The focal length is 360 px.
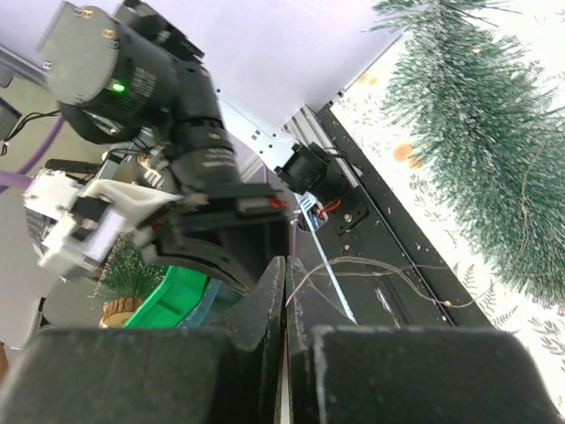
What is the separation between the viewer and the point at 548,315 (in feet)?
1.274

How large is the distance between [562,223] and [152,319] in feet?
1.622

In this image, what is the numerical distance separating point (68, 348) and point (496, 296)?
49.8cm

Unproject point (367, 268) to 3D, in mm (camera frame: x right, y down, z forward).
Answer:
(137, 91, 578)

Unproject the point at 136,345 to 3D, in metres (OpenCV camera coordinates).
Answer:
(-0.013, 0.012, 0.033)

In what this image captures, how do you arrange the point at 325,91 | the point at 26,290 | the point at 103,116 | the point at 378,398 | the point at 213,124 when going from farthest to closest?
1. the point at 26,290
2. the point at 325,91
3. the point at 213,124
4. the point at 103,116
5. the point at 378,398

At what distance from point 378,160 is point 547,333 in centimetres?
37.9

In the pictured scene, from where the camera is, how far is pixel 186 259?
0.247 meters

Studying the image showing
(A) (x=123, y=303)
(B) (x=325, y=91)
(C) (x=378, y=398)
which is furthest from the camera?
(B) (x=325, y=91)

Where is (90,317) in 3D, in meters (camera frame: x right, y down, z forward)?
(-1.068, 0.586, 1.979)

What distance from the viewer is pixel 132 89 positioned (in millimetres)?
210

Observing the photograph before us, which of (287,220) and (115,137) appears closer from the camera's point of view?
(115,137)

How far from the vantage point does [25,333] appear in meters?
1.892

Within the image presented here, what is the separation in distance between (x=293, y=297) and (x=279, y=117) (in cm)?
86.6

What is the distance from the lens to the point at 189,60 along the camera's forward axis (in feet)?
0.964

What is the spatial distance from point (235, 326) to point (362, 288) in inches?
20.57

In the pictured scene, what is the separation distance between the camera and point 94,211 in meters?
0.195

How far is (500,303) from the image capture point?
1.398ft

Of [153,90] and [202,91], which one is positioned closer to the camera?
[153,90]

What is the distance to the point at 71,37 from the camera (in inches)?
7.93

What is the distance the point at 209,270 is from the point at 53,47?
6.51 inches

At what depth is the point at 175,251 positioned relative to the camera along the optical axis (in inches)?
9.51

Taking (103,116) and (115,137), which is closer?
(103,116)
